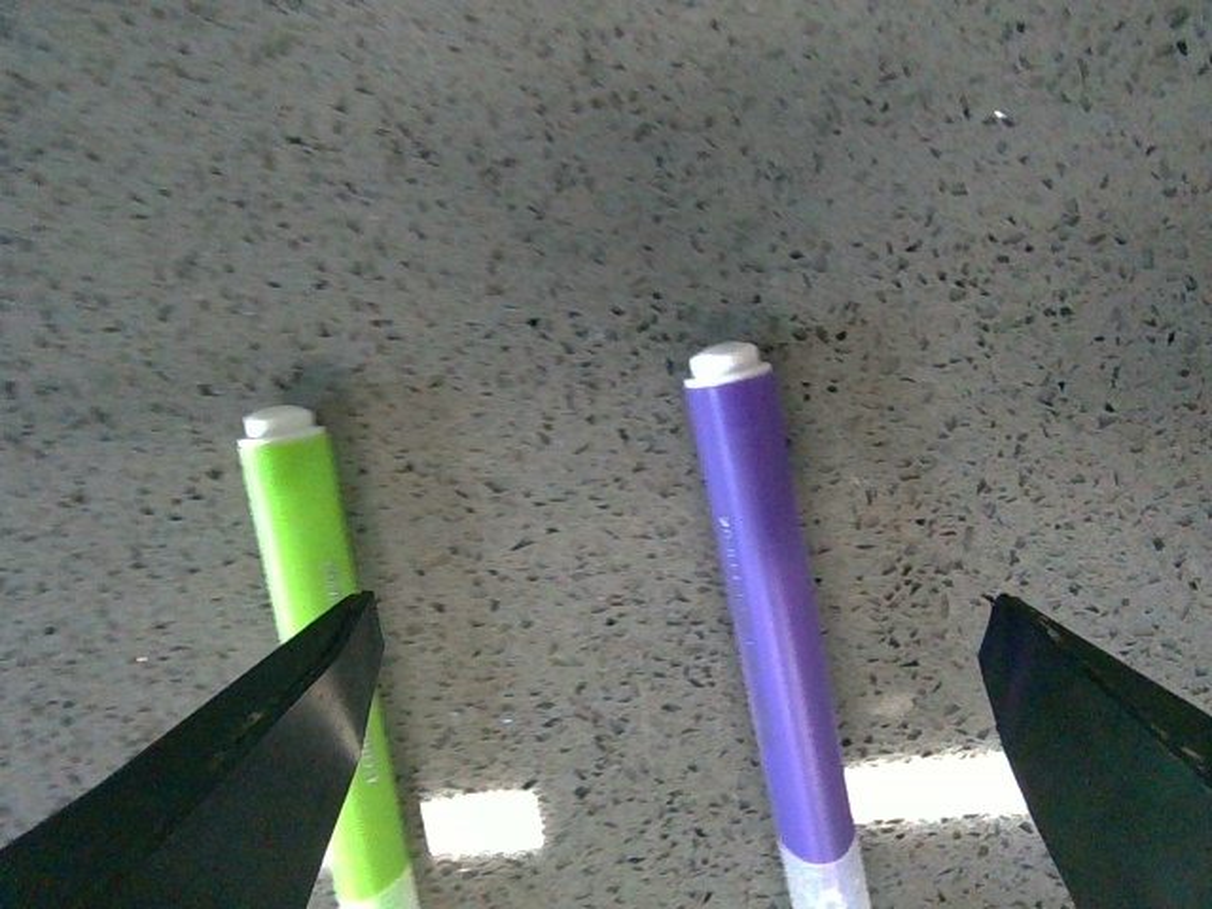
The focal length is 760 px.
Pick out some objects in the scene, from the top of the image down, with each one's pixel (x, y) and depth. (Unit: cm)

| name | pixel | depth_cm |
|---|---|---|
| purple marker | [731, 398] | 12.6 |
| green marker | [286, 459] | 13.2 |

